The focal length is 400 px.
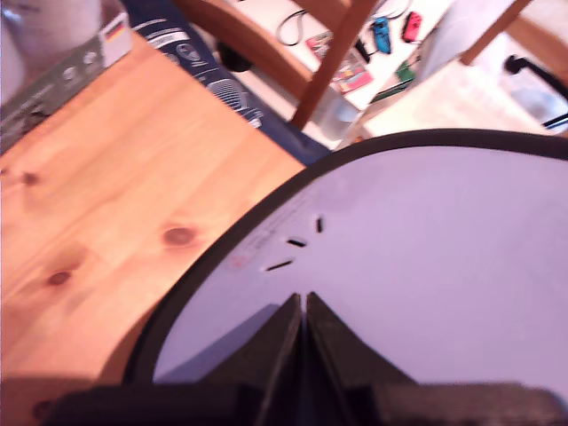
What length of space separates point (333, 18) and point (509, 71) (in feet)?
5.375

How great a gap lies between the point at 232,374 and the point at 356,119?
3.333ft

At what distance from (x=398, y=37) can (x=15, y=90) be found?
1.020 meters

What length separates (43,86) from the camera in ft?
1.206

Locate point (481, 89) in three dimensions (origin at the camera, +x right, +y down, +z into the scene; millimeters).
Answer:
(493, -313, 1028)

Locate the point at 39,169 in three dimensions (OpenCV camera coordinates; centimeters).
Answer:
(-23.1, -4.0, 37.6)

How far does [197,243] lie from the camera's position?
0.392 m

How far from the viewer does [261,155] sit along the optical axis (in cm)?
44.8

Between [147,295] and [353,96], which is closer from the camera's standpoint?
[147,295]

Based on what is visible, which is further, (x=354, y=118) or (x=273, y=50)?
(x=354, y=118)

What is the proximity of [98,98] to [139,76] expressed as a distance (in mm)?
52

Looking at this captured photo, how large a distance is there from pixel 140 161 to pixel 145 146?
0.056 feet

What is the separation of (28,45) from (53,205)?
140 mm

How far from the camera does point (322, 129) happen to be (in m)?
1.151

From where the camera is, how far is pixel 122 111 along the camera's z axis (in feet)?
1.382

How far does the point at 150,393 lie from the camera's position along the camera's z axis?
57 mm

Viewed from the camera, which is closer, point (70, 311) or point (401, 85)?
point (70, 311)

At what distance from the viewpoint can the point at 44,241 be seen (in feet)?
1.164

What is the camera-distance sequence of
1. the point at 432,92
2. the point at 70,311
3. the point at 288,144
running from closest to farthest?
the point at 70,311, the point at 288,144, the point at 432,92

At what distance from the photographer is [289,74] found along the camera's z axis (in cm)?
67.9

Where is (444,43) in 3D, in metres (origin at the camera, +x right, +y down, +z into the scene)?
(0.601, -0.645, 1.548)

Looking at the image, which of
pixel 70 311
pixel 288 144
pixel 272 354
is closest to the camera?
pixel 272 354

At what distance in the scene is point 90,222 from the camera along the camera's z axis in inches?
14.63
